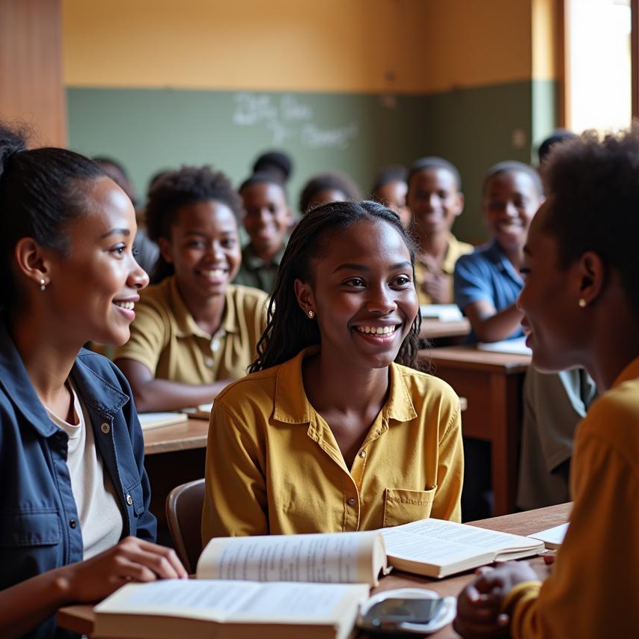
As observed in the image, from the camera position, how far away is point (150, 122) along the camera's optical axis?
7856 mm

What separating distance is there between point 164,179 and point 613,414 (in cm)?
270

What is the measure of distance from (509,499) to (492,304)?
88 cm

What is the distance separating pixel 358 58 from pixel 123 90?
204 cm

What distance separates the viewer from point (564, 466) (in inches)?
129

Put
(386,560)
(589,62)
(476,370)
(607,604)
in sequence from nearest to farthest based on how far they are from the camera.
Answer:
1. (607,604)
2. (386,560)
3. (476,370)
4. (589,62)

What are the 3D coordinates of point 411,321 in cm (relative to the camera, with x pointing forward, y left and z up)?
(209, -18, 0)

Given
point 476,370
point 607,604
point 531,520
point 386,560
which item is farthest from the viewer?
point 476,370

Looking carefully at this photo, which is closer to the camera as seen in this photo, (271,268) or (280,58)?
(271,268)

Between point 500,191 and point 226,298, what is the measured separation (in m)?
1.52

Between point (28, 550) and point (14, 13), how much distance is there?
232 inches

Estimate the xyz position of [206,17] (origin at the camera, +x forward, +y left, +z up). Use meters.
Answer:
(8.12, 0.84, 2.24)

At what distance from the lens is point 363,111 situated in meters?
8.79

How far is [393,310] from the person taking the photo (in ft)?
6.66

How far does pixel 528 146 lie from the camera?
8.12 meters

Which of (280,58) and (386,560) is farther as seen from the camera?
(280,58)

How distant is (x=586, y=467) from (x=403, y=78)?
26.6 feet

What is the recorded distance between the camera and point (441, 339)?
191 inches

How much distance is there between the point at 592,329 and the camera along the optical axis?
132 centimetres

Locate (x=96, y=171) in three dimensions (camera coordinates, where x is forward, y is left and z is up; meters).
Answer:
(1.80, 0.37, 0.24)

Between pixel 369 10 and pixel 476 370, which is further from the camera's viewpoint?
pixel 369 10

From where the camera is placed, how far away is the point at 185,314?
3395mm

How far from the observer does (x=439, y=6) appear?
894 cm
